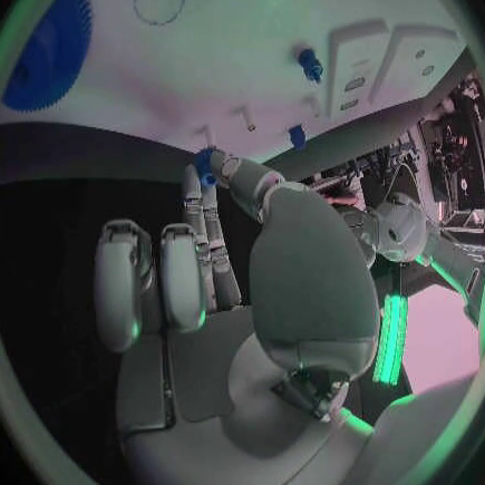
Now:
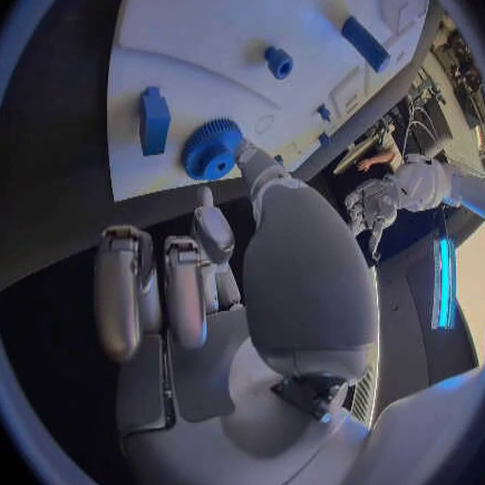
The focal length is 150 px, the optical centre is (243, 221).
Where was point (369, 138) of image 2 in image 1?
[336, 176]
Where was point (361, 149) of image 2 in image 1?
[326, 185]
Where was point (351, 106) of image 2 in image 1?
[350, 100]
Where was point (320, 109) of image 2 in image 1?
[305, 57]
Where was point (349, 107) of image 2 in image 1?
[347, 99]
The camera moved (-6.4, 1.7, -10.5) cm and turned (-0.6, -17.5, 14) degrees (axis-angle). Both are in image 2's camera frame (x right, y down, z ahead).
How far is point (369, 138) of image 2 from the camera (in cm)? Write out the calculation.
Match in image 1: (336, 176)
Lens distortion: too large to triangulate
Depth by eye ≈ 107.5 cm
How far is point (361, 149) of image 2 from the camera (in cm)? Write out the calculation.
Match in image 1: (326, 185)
Lens distortion: too large to triangulate
Depth by eye ≈ 115.0 cm
